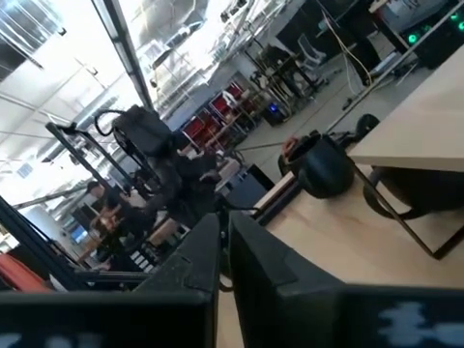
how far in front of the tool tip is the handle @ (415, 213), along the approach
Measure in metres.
0.239 m
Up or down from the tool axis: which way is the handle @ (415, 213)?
down
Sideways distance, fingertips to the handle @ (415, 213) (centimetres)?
right: 25.2 cm
